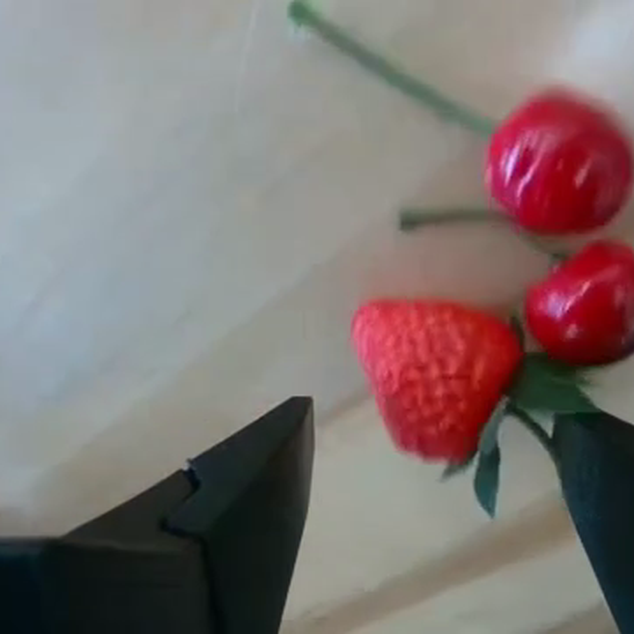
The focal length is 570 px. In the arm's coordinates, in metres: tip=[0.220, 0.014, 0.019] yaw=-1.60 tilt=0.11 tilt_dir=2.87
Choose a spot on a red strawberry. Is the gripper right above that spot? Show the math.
Red strawberry: at (428, 368)
Going straight down, the gripper lands at: (436, 422)
Gap right in the image: about -0.002 m
Gap up in the image: about 0.014 m
Image right, in the arm's axes = (cos(yaw), sin(yaw)) = (cos(-1.60), sin(-1.60)) = (-0.029, -1.000)
Image up, in the arm's axes = (-sin(yaw), cos(yaw)) = (1.000, -0.029)
Move = gap right * image right + gap up * image up = -0.002 * (-0.029, -1.000) + 0.014 * (1.000, -0.029) = (0.014, 0.002) m
Goal = tip + move = (0.220, 0.014) + (0.014, 0.002) = (0.234, 0.016) m
Distance to move = sqrt(0.014^2 + 0.002^2) = 0.014 m
Lined up (within 0.02 m)? 0.014 < 0.02, so yes
